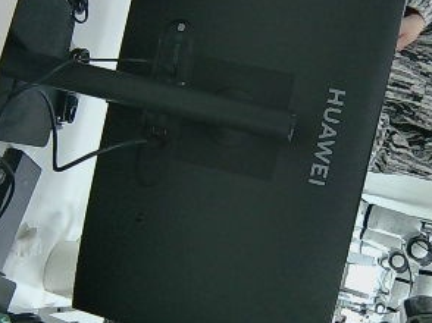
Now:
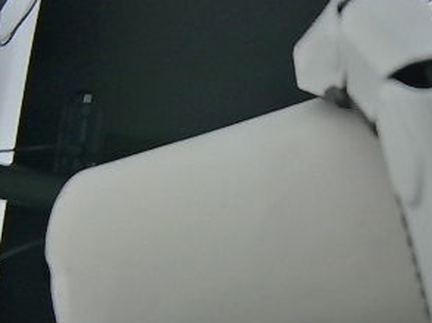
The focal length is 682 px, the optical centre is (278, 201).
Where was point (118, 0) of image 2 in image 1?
out of view
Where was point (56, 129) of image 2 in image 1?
[153, 51]
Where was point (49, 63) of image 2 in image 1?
out of view
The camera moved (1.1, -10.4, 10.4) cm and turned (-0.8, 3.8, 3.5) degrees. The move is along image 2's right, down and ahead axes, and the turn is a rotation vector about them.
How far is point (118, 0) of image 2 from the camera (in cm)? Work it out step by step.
Match in image 1: out of view, so can't triangulate
Depth ≈ 66.7 cm
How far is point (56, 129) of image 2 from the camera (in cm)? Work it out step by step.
Match in image 1: (153, 51)
Lens distortion: small
With the camera's turn undone = (153, 51) rotated by (0.8, -3.8, -3.5) degrees = (96, 48)
Disparity in y = 48 - 129 = -81 px
Pixels from centre = 48 - 201 = -153 px
Depth = (focal length · move down - pixels from centre · move ahead) / disparity = (682 · (-10.4) - (-153) · 10.4) / (-81) = (-7092.8 - (-1591.2)) / (-81) = -5501.6 / (-81) = 67.9 cm
